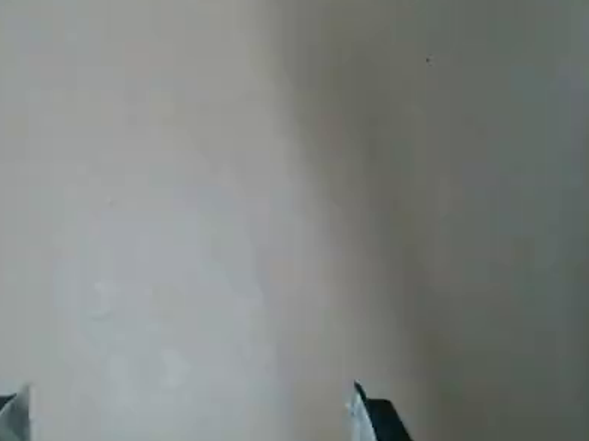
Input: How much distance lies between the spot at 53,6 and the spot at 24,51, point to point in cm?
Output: Around 4.7 cm, point to point.
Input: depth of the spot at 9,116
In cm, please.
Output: Close to 49.9 cm.
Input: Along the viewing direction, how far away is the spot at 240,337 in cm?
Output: It's roughly 54.1 cm from the lens.
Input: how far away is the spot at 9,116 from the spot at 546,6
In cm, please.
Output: I'd say 47.5 cm.
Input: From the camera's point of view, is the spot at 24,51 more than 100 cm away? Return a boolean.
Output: False
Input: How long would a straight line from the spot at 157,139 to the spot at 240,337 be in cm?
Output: I get 19.7 cm.
